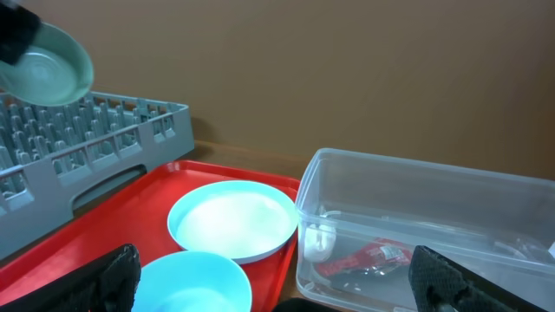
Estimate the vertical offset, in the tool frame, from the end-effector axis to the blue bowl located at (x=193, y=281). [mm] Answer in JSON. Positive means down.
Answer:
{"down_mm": 171}
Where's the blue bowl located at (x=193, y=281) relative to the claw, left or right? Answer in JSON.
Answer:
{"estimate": "left"}
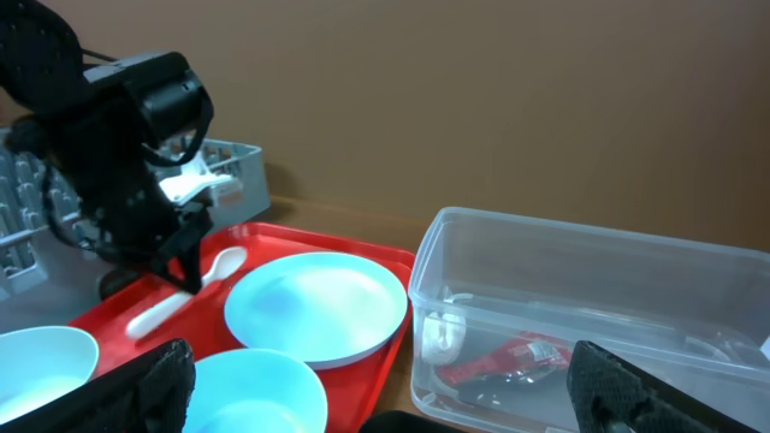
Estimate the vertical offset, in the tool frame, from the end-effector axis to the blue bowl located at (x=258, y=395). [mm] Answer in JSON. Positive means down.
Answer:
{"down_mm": 175}
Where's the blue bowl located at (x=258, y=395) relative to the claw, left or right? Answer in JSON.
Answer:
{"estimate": "left"}
